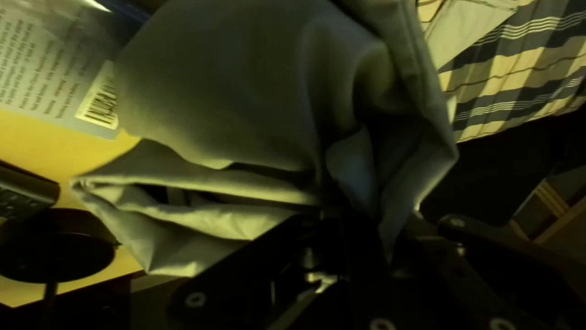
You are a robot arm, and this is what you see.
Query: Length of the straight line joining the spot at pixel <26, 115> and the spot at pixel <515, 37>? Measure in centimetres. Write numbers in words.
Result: one hundred twenty-three centimetres
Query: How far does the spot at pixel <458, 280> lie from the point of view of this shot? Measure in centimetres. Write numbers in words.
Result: nine centimetres
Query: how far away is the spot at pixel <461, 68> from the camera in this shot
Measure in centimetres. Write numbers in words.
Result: one hundred six centimetres
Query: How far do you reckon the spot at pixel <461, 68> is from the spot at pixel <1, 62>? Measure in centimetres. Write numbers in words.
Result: one hundred fourteen centimetres
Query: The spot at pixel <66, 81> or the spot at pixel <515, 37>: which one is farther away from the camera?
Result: the spot at pixel <515, 37>
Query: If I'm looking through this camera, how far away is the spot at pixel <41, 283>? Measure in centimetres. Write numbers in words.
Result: forty-one centimetres
